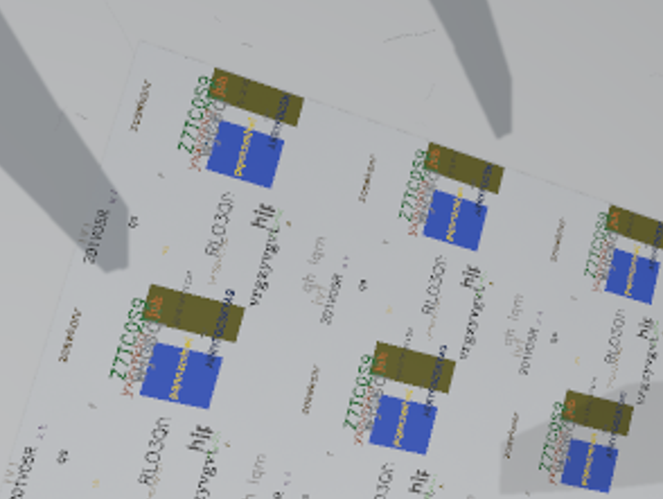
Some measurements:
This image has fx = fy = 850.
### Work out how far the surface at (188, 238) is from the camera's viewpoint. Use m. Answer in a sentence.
Along the camera's viewing axis, the surface at (188, 238) is 0.234 metres out.

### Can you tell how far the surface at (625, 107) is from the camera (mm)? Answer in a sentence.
Looking through the camera, the surface at (625, 107) is about 258 millimetres away.

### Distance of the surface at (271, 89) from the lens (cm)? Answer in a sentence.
Measured from the camera, the surface at (271, 89) is 24.1 centimetres away.

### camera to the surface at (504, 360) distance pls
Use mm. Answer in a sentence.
The z-distance from the camera to the surface at (504, 360) is 245 millimetres.

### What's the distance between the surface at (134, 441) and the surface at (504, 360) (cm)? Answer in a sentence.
The real-world distance between the surface at (134, 441) and the surface at (504, 360) is approximately 10.1 centimetres.

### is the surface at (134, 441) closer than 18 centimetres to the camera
No

